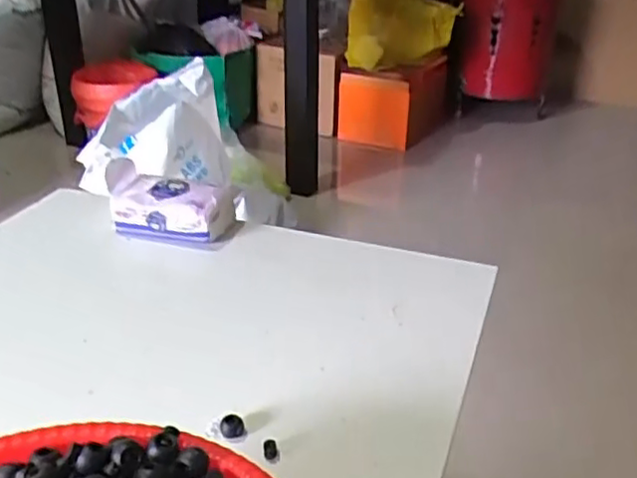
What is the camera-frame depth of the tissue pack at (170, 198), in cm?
70.5
